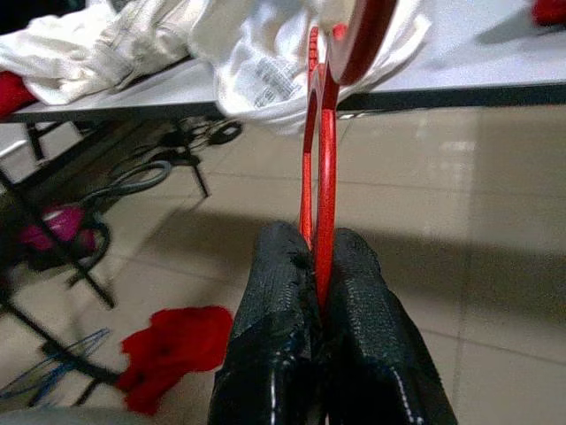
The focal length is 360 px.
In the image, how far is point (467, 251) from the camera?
979mm

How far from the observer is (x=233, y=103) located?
27.3 centimetres

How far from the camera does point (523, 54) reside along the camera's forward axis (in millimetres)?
264

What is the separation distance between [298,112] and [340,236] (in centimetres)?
18.9

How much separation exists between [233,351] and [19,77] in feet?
2.059

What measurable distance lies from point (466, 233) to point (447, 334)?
1.058 feet

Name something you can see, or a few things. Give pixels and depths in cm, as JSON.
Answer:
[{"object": "white garment", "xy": [266, 61], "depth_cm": 25.8}]

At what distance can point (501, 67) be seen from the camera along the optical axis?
257 mm

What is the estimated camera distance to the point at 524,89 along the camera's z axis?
0.762 feet

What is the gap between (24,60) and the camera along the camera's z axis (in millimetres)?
485

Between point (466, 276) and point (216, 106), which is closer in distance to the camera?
point (216, 106)

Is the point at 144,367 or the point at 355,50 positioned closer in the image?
the point at 355,50

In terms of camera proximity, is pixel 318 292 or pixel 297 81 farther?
pixel 297 81

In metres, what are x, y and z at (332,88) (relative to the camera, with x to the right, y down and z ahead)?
(0.010, -0.025, 0.072)

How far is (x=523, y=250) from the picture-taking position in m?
0.940

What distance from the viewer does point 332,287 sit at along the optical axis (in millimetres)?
69

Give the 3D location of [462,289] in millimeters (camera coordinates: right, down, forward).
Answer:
(460, 200, 909)

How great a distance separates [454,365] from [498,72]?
744 mm
